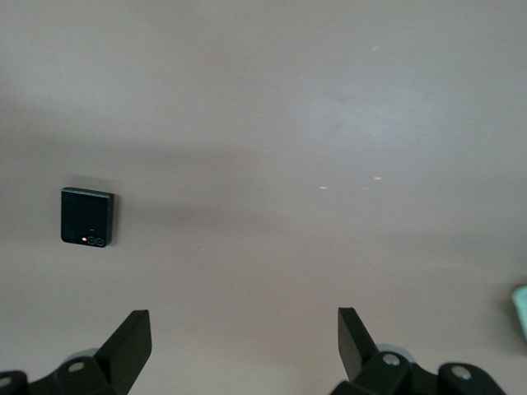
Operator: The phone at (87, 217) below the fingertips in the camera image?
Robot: no
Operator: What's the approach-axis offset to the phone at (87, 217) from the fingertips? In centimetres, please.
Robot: 31 cm
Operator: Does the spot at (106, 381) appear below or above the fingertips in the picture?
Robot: below
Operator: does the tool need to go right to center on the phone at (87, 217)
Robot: no
